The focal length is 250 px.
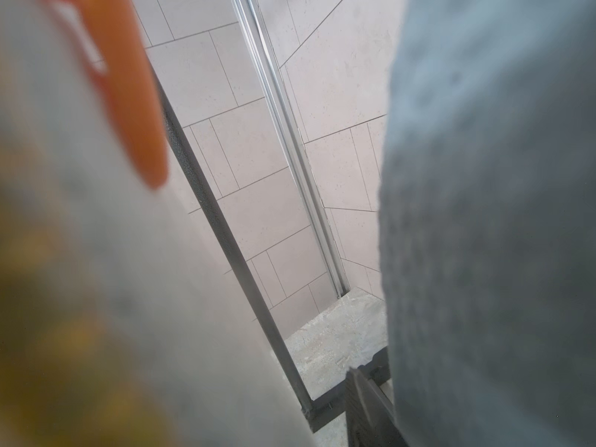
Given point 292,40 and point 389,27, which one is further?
point 292,40

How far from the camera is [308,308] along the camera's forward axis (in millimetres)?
621

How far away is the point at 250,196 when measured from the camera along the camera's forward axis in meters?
0.535

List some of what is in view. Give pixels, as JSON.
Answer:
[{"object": "orange-yellow insole", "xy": [68, 270]}, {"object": "grey-blue insole", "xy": [532, 232]}]

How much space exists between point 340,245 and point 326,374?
255 millimetres

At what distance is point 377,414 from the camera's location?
6.7 centimetres

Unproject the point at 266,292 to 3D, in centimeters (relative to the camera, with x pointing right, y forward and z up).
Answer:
(-7.2, 57.1, -14.9)

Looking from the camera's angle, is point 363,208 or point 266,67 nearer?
point 363,208

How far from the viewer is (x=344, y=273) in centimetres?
61.3

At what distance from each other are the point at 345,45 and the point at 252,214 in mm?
325

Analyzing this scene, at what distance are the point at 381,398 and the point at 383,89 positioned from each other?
381 mm

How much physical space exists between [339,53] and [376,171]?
0.162 metres

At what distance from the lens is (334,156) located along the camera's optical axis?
45.9 cm

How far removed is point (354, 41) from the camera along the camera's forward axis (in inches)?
13.06

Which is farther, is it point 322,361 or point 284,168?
point 284,168

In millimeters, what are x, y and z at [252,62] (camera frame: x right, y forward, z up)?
(-90, 505, 292)

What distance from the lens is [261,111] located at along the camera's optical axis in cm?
52.3

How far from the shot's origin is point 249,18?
0.476m
